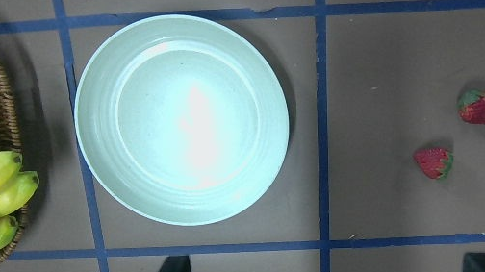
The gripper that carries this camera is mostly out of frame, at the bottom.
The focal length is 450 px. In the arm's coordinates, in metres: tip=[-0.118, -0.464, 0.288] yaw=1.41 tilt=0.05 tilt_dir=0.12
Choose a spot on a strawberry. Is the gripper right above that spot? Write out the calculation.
Strawberry: at (434, 160)
Going straight down, the gripper lands at: (307, 118)
Gap right in the picture ≈ 0.120 m
Gap up in the picture ≈ -0.039 m
Picture right, in the arm's axes = (cos(yaw), sin(yaw)) = (cos(1.41), sin(1.41)) = (0.160, 0.987)
Picture up, in the arm's axes = (-sin(yaw), cos(yaw)) = (-0.987, 0.160)
Move = gap right * picture right + gap up * picture up = 0.120 * (0.160, 0.987) + (-0.039) * (-0.987, 0.160) = (0.058, 0.112) m
Goal = tip + move = (-0.118, -0.464) + (0.058, 0.112) = (-0.060, -0.352) m
Distance to move = sqrt(0.058^2 + 0.112^2) = 0.126 m
Lined up (within 0.02 m)? 0.126 >= 0.02, so no
